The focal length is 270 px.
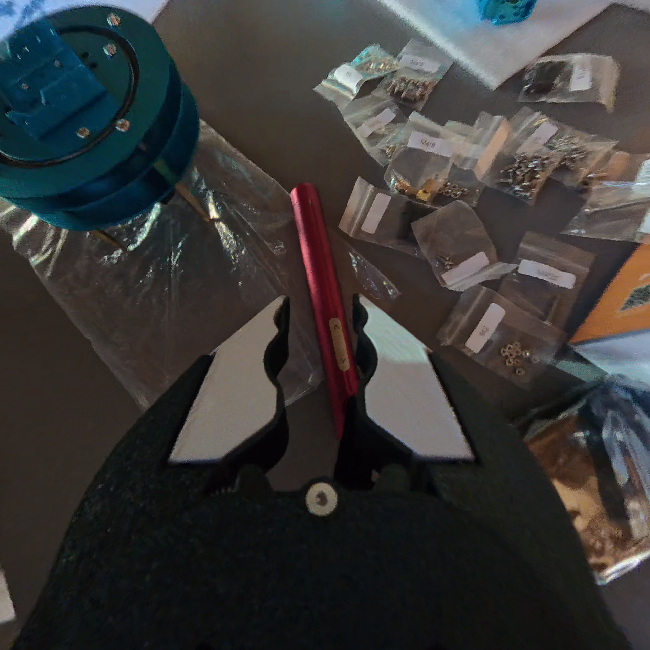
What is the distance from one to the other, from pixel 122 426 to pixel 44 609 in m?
0.164

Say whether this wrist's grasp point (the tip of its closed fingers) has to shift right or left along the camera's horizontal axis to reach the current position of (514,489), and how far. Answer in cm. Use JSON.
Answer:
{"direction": "right", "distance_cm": 4.0}

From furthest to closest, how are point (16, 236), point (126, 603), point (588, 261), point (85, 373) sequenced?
point (16, 236)
point (85, 373)
point (588, 261)
point (126, 603)

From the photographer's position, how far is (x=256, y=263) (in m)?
0.191

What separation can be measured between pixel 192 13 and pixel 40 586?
1.478 ft

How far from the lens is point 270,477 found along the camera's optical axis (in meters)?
0.162

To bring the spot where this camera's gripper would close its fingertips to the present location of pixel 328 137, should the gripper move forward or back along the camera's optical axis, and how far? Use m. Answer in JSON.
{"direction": "forward", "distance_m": 0.053}

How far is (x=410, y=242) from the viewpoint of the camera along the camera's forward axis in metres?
0.181

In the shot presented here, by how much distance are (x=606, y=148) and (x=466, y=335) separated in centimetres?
15.4

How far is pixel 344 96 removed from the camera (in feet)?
0.682

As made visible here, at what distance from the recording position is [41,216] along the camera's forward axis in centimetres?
14.8

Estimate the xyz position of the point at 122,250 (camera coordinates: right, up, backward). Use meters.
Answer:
(-0.152, 0.056, -0.204)

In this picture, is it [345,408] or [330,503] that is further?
[345,408]

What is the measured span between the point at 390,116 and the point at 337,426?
22.1cm

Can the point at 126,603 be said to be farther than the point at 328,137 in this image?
No

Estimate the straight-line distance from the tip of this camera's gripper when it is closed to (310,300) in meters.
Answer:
0.030

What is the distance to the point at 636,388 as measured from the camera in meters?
0.123

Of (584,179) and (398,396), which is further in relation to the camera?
(584,179)

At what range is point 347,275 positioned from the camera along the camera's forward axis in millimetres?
181

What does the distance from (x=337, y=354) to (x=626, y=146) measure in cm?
23.3

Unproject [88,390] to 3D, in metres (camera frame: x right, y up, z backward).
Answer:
(-0.161, -0.044, -0.185)

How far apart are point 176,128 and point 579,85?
0.859 ft

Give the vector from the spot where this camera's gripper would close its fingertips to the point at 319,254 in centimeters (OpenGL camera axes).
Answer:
(-0.3, 2.9, -1.8)

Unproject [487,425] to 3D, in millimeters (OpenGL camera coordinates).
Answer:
(41, -26, -69)

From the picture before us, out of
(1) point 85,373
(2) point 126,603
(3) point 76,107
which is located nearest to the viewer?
(2) point 126,603

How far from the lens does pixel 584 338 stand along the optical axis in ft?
0.472

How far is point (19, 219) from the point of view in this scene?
220 millimetres
